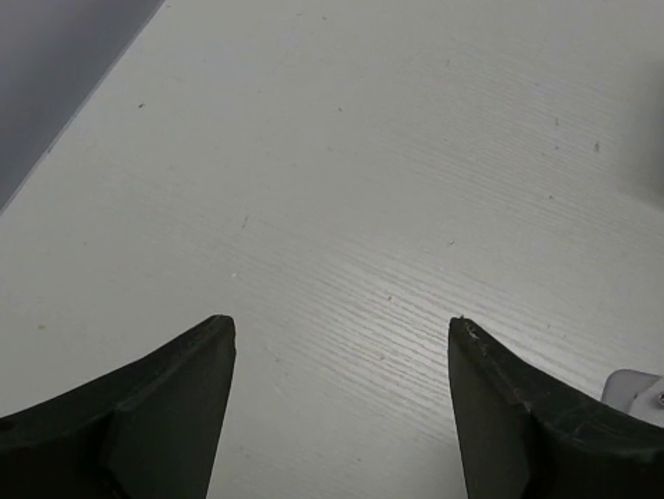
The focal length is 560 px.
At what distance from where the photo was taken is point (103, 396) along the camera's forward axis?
0.296 ft

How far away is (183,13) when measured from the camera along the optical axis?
1.339 ft

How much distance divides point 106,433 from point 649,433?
74mm

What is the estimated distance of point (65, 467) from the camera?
0.07 metres

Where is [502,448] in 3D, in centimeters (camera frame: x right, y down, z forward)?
(2.8, 3.3, 8.9)

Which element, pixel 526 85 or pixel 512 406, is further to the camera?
pixel 526 85

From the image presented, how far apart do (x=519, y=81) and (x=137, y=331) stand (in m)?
0.30

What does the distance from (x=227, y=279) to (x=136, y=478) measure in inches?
9.65

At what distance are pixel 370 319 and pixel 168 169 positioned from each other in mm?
160

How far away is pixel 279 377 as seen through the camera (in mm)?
308

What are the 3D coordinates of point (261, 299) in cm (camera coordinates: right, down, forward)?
(-4.1, 2.9, 32.5)

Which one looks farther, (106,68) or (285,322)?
(106,68)

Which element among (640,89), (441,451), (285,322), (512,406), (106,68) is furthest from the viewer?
(106,68)

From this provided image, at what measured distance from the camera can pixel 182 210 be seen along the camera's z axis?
0.35 m

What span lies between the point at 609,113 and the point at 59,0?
15.02 inches

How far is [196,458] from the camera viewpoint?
118mm

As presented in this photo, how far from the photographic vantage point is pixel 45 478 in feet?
0.21

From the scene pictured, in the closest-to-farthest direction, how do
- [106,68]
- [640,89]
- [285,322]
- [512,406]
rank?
[512,406] → [285,322] → [640,89] → [106,68]

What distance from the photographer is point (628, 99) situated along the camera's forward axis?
37.9cm

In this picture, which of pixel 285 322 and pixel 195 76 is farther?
pixel 195 76

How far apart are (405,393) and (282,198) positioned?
0.14 meters

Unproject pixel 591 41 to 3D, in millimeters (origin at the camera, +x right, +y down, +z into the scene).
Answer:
(190, -152, 398)

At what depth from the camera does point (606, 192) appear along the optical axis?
13.83 inches
